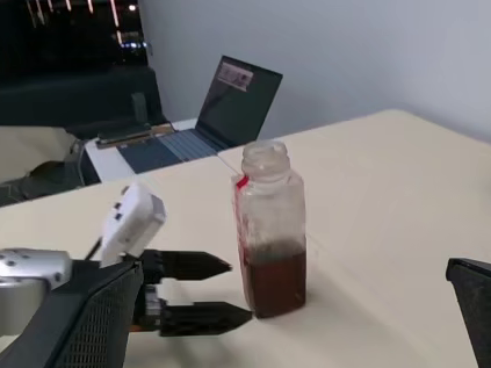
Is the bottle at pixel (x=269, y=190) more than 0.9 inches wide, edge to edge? Yes.
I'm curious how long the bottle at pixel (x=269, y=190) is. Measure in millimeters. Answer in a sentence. The overall length of the bottle at pixel (x=269, y=190) works out to 154 millimeters.
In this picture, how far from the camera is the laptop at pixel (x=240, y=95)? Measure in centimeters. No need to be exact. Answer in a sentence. The camera sees the laptop at pixel (x=240, y=95) at a depth of 112 centimeters.
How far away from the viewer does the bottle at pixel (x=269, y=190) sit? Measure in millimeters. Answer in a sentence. The z-distance from the camera to the bottle at pixel (x=269, y=190) is 358 millimeters.
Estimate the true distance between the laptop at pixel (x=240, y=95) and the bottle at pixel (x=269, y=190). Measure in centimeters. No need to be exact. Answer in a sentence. From the laptop at pixel (x=240, y=95) to the bottle at pixel (x=269, y=190) it is 82 centimeters.
